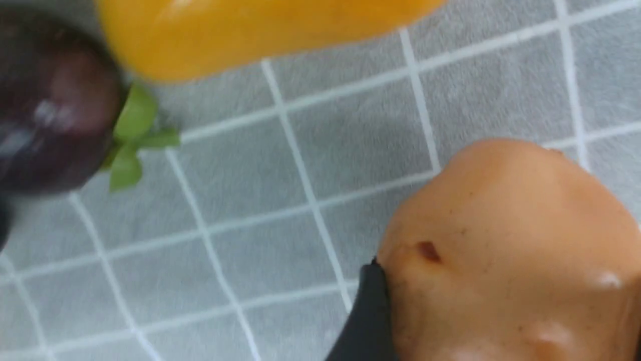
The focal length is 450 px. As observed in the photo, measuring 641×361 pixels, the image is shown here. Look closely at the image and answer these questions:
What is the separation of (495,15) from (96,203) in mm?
165

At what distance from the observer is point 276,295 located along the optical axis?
0.192 m

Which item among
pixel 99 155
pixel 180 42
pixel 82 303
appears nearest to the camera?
pixel 180 42

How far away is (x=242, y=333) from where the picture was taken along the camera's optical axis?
0.201 metres

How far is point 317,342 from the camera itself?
0.199 m

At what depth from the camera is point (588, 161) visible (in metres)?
0.159

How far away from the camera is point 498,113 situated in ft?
0.509

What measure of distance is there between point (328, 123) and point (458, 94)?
1.80 inches

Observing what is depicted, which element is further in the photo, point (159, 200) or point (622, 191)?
point (159, 200)

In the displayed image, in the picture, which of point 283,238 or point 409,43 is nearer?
point 409,43

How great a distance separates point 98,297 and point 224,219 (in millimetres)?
74

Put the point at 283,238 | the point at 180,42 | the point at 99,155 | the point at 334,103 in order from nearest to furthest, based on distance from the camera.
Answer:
1. the point at 180,42
2. the point at 99,155
3. the point at 334,103
4. the point at 283,238

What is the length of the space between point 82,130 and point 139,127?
0.054 ft

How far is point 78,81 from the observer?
0.126m

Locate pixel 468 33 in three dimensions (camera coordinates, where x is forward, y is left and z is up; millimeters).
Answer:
(147, -45, 50)

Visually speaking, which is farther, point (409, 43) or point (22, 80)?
point (409, 43)

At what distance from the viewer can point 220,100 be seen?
165 mm

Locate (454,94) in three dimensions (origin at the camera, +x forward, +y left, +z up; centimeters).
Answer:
(15.5, -4.2, 3.2)

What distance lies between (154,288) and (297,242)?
6.9 cm

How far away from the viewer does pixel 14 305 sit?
0.212m

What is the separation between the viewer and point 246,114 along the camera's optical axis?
0.545 feet

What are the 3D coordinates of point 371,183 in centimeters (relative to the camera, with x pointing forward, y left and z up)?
(16.9, -1.6, 0.2)

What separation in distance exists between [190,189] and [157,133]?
2.6cm
